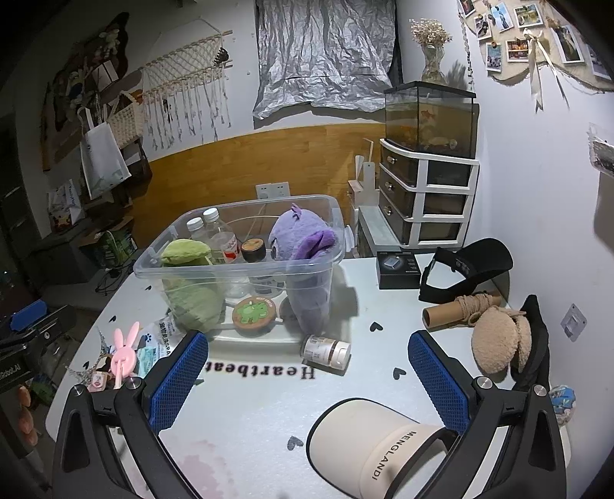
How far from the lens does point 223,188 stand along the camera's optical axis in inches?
44.65

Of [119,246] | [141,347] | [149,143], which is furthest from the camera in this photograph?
[119,246]

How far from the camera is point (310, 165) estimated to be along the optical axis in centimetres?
106.1

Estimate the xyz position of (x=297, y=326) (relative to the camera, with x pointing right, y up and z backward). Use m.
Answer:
(-0.025, -0.128, -0.479)

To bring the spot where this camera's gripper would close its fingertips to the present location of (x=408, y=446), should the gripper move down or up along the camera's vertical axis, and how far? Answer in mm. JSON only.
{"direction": "down", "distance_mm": 161}

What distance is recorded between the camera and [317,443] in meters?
0.251

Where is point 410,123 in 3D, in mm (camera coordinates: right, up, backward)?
(273, 381, -514)

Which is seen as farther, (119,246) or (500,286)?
(119,246)

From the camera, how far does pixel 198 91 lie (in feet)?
2.748

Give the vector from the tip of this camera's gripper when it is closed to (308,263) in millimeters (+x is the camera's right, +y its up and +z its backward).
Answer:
(-2, 38, -179)

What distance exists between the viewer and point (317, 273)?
33.3 cm

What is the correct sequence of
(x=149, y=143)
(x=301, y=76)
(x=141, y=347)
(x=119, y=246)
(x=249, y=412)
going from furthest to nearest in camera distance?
1. (x=119, y=246)
2. (x=149, y=143)
3. (x=301, y=76)
4. (x=141, y=347)
5. (x=249, y=412)

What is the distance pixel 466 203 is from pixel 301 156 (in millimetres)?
760

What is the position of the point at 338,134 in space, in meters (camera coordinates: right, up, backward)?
(0.133, 0.597, -0.969)

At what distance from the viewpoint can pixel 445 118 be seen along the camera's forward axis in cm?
45.4

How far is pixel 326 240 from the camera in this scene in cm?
30.6

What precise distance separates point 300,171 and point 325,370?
0.939 metres

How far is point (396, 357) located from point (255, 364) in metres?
0.266

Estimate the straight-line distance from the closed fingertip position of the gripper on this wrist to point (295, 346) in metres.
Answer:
0.339

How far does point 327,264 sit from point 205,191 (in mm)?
1087

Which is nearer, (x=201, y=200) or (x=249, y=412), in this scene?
(x=249, y=412)

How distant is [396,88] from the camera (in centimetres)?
53.7

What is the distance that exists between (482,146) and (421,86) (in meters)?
0.235

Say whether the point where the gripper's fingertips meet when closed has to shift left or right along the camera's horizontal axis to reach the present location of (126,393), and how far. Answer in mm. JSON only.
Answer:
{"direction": "left", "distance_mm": 65}

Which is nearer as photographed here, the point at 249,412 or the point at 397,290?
the point at 249,412

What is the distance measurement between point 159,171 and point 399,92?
4.045 ft

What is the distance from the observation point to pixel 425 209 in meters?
0.602
